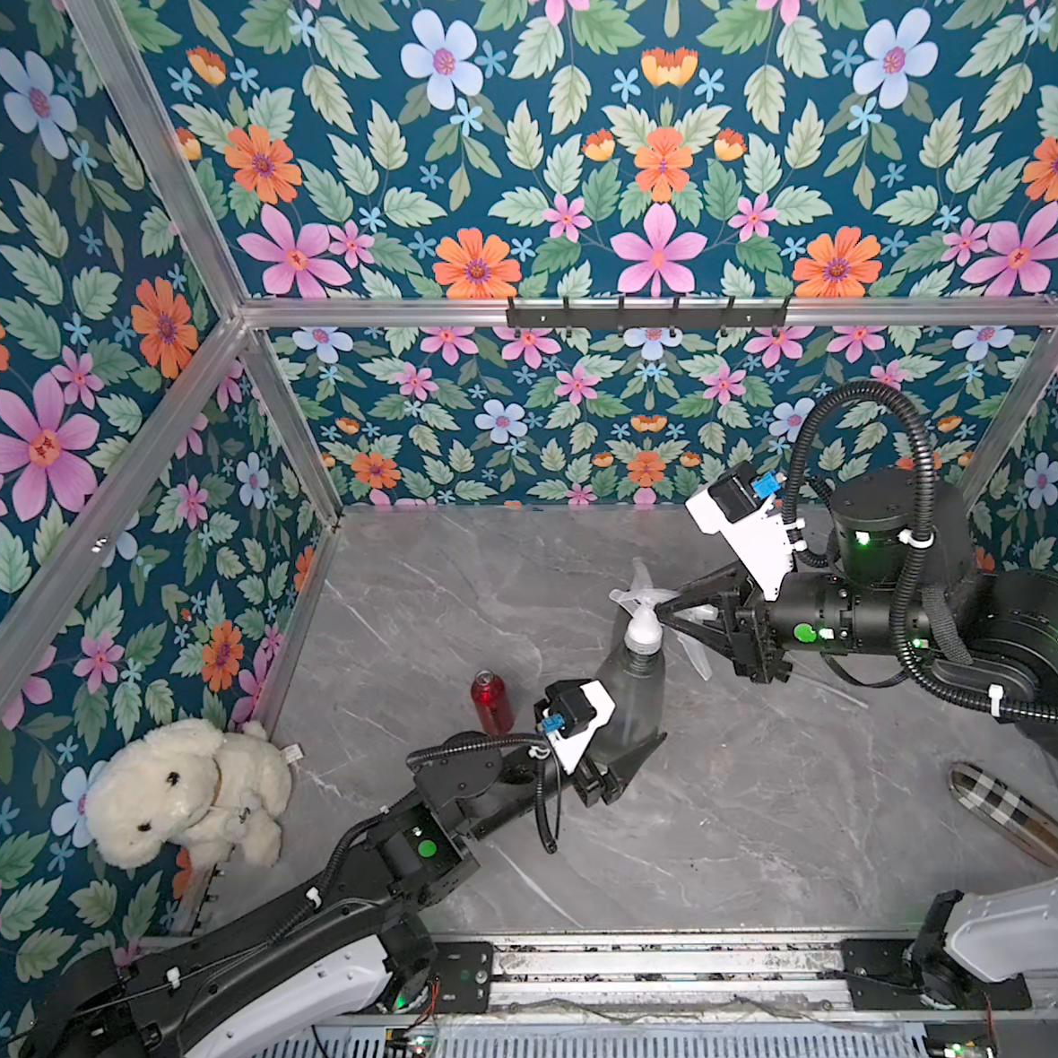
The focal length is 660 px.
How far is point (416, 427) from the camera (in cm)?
113.1
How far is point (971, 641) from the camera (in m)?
0.379
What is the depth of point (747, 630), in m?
0.447
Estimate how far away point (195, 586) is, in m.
0.896
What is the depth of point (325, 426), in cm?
112.9
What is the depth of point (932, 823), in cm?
87.0
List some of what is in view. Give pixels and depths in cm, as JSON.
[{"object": "metal base rail", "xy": [470, 975], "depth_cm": 75.2}, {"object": "cream plush teddy bear", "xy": [213, 795], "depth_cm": 77.0}, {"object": "small red object", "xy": [489, 691], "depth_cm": 88.0}, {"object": "striped oblong case", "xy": [975, 787], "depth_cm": 86.1}]
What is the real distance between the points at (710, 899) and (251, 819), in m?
0.578
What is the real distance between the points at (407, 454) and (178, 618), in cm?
45.5
